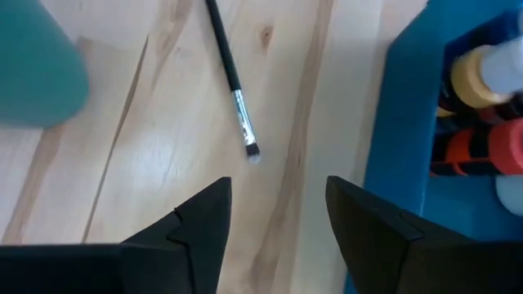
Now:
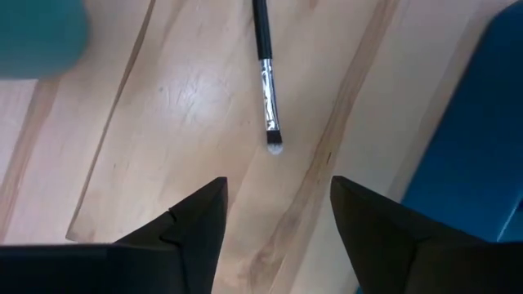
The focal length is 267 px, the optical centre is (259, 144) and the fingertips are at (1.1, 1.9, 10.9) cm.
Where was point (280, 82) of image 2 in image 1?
[250, 108]
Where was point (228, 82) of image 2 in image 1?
[208, 112]
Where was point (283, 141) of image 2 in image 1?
[260, 151]
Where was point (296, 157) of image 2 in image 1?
[272, 164]
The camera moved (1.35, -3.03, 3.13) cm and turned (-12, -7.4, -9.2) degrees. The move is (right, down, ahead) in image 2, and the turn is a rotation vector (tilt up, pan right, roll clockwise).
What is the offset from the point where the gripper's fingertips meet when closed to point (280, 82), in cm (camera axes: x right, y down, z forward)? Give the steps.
Match in image 1: (250, 108)
Lens distortion: small
Without the rotation = (250, 108) rotated by (12, 7.4, 9.2) degrees = (296, 50)
Disparity in y = 50 - 82 = -32 px
Pixels from centre = 50 - 144 = -94 px
Depth = (focal length * move down - pixels from centre * move ahead) / disparity = (267 * (-3.03) - (-94) * 3.13) / (-32) = (-809.01 - (-294.22)) / (-32) = -514.79 / (-32) = 16.1 cm
Right of the camera = (x - centre x) * depth / focal length = (280 - 259) * 16.1 / 267 = 1.3 cm
Down from the camera = (y - centre y) * depth / focal length = (82 - 144) * 16.1 / 267 = -3.7 cm
Offset = (right, down, depth) - fingertips = (1.3, -3.7, 16.1) - (1.1, 1.9, 10.9) = (0.2, -5.6, 5.2) cm
If I closed now, would that point be between the fingertips? no
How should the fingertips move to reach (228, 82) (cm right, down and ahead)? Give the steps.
Match in image 1: (208, 112)
Lens distortion: small
Without the rotation = (208, 112) rotated by (12, 7.4, 9.2) degrees = (252, 49)
Disparity in y = 49 - 82 = -33 px
Pixels from centre = 49 - 144 = -95 px
Depth = (focal length * move down - pixels from centre * move ahead) / disparity = (267 * (-3.03) - (-95) * 3.13) / (-33) = (-809.01 - (-297.35)) / (-33) = -511.66 / (-33) = 15.5 cm
Right of the camera = (x - centre x) * depth / focal length = (228 - 259) * 15.5 / 267 = -1.8 cm
Down from the camera = (y - centre y) * depth / focal length = (82 - 144) * 15.5 / 267 = -3.6 cm
Offset = (right, down, depth) - fingertips = (-1.8, -3.6, 15.5) - (1.1, 1.9, 10.9) = (-2.9, -5.5, 4.6) cm
If I closed now, would that point be between the fingertips? no
